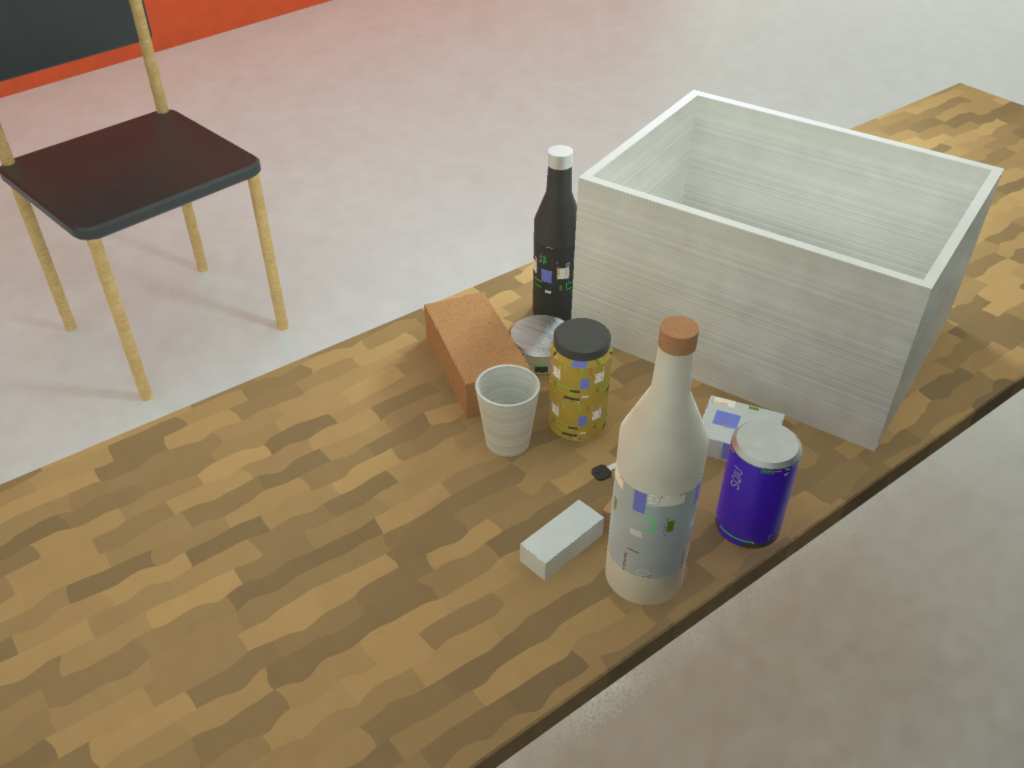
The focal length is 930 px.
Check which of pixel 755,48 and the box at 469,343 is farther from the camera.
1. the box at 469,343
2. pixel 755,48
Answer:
2. pixel 755,48
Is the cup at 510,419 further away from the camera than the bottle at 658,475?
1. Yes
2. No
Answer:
1. Yes
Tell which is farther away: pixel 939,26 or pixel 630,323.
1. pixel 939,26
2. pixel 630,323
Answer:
1. pixel 939,26
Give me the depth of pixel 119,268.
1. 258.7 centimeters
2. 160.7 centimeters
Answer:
1. 258.7 centimeters
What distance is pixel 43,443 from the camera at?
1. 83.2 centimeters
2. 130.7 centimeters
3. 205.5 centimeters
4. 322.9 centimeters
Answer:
3. 205.5 centimeters
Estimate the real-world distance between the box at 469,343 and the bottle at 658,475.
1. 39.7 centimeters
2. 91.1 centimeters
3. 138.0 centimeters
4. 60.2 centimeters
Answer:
1. 39.7 centimeters
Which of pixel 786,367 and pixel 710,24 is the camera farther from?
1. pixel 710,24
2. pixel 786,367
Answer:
1. pixel 710,24
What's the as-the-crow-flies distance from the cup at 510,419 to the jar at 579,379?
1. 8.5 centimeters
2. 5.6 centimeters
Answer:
1. 8.5 centimeters
